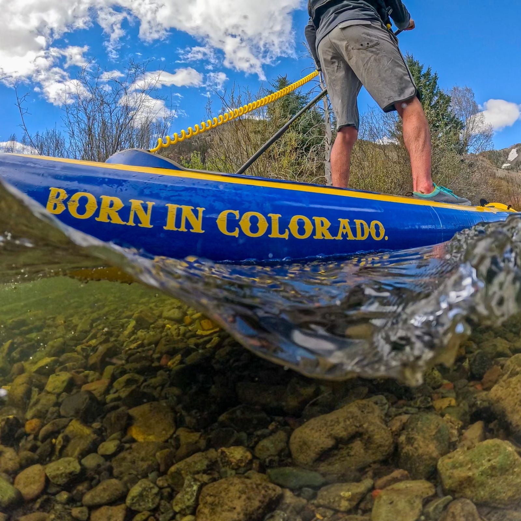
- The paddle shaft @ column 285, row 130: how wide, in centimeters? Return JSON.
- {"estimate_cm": 3}
